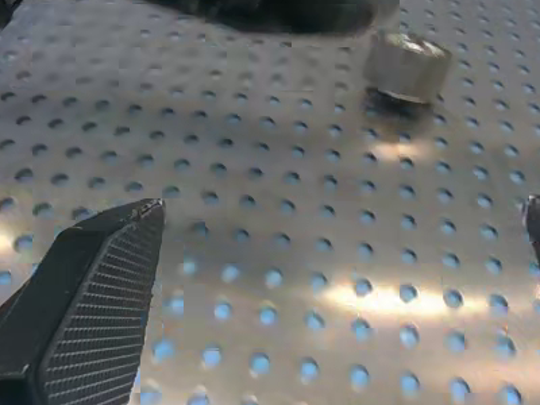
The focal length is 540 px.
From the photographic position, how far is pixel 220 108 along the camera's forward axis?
0.858 ft

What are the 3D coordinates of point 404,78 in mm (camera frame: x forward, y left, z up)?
(243, -63, 58)

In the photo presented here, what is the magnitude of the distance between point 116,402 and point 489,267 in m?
0.17

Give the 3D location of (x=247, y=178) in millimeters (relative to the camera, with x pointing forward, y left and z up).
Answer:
(234, 10, 11)

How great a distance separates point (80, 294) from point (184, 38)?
256mm

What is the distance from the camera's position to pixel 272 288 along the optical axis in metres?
0.20

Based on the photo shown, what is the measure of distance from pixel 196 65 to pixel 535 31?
209mm

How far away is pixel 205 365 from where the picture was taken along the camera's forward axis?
183mm

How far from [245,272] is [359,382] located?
57 mm

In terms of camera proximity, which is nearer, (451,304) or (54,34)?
(451,304)

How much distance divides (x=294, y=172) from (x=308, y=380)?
92mm

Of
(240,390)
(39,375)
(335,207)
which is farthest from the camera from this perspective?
(335,207)

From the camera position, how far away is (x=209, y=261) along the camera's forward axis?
0.21 metres

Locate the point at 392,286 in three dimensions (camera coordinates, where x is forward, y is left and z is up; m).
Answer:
(0.203, -0.046, -0.032)

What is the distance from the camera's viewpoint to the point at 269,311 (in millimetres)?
196

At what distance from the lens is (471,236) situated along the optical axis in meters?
0.22

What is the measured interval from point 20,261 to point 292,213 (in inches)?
4.18

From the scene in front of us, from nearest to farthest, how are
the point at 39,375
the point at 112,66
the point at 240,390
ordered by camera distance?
the point at 39,375 → the point at 240,390 → the point at 112,66

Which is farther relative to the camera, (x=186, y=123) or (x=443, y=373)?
(x=186, y=123)

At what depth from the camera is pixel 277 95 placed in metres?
0.27

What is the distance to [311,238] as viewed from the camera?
0.21 metres

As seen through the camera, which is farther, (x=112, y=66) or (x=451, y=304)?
(x=112, y=66)

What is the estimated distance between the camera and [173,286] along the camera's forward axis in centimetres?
20.1
